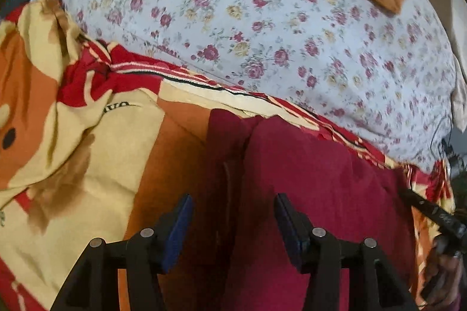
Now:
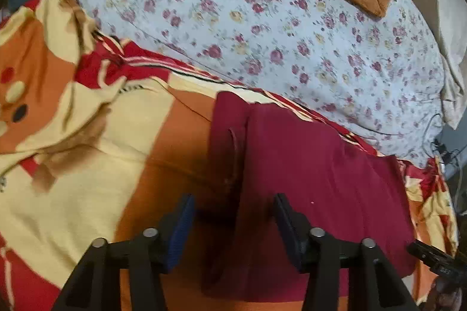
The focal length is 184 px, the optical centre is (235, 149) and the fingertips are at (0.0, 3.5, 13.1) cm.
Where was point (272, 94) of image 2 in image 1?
[276, 99]
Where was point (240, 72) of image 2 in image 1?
[240, 75]
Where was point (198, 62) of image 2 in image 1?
[193, 64]
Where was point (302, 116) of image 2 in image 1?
[308, 124]
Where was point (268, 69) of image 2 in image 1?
[272, 72]
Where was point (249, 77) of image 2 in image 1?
[250, 80]
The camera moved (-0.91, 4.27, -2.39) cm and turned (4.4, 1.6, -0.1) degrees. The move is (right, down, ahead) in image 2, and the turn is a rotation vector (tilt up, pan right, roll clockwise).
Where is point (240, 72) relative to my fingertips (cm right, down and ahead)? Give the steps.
Match in image 1: (240, 75)
Lens distortion: too large to triangulate
Estimated depth ≈ 31.4 cm
Right of the camera ≈ 1.0 cm
Down from the camera ≈ -14.1 cm
From the fingertips = (right, down, depth) − fingertips = (1.0, -14.1, 31.4) − (0.0, 3.5, 13.1) = (1.0, -17.6, 18.3) cm
If I closed now, would that point be between the fingertips? no
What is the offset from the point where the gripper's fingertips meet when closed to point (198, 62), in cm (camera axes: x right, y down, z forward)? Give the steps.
Match in image 1: (193, 64)
Lens distortion: too large to triangulate
Estimated depth ≈ 30.0 cm
Right of the camera ≈ -6.6 cm
Down from the camera ≈ -15.9 cm
From the fingertips = (right, down, depth) − fingertips = (-6.6, -15.9, 30.0) − (0.0, 3.5, 13.1) = (-6.6, -19.4, 16.9) cm
If I closed now, would that point be between the fingertips? no
